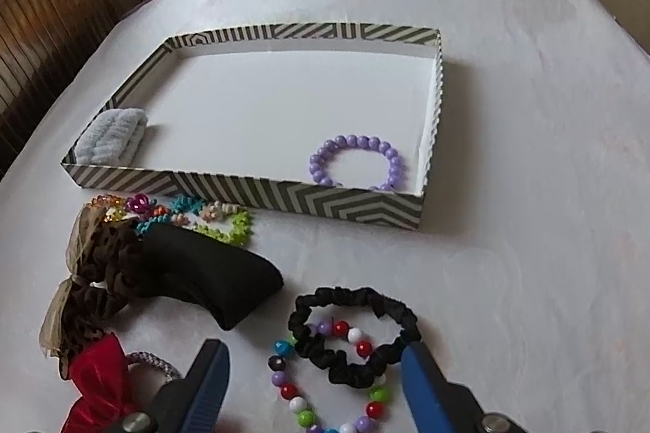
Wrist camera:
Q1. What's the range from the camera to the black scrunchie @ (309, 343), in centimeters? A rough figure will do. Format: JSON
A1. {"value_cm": 20}

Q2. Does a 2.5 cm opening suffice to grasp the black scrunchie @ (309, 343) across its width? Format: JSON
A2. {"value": false}

